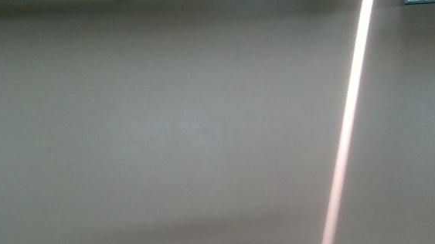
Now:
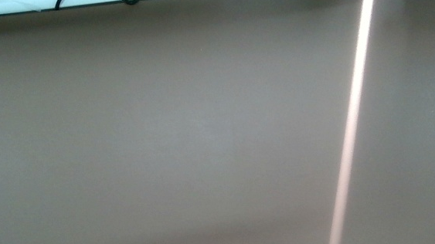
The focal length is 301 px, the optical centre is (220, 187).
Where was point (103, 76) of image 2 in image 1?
[89, 72]
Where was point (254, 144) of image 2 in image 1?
[247, 149]
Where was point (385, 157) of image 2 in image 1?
[378, 168]
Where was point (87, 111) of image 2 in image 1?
[72, 108]
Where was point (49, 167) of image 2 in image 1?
[28, 167]
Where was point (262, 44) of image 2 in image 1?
[259, 47]
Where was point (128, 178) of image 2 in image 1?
[114, 181]
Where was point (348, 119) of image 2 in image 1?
[343, 128]
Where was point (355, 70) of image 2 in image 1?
[352, 79]
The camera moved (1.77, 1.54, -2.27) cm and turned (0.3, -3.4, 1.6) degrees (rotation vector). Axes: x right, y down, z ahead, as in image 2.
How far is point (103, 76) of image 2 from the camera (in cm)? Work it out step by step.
In image 1: (89, 72)
Lens distortion: small
With the camera's turn undone = (89, 72) rotated by (-0.3, 3.4, -1.6) degrees = (107, 80)
Disparity in x = 107 − 103 = 4 px, too small to triangulate
Depth ≈ 58.8 cm
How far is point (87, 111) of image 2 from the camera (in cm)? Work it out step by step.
In image 1: (72, 108)
Lens distortion: small
With the camera's turn undone = (72, 108) rotated by (-0.3, 3.4, -1.6) degrees = (92, 116)
Disparity in x = 92 − 87 = 5 px, too small to triangulate
Depth ≈ 59.1 cm
